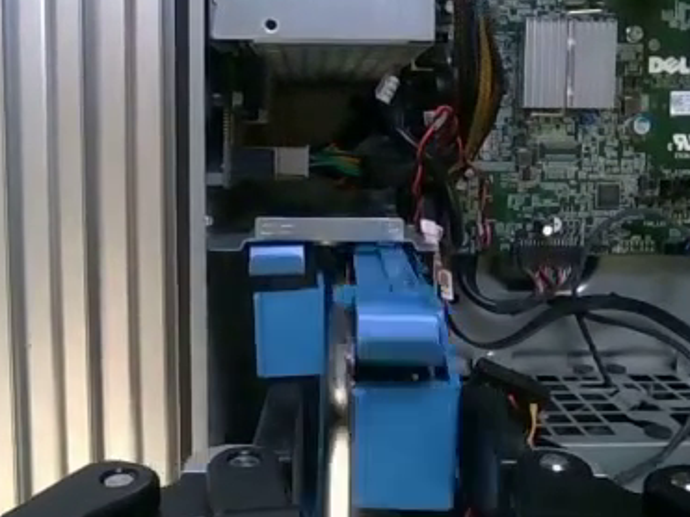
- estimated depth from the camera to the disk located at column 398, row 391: 14.7 centimeters.
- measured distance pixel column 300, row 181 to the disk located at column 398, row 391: 13.7 centimeters.
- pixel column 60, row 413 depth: 38.7 centimeters.
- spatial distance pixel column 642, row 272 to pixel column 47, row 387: 31.3 centimeters.
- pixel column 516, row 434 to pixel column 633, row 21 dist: 27.9 centimeters.
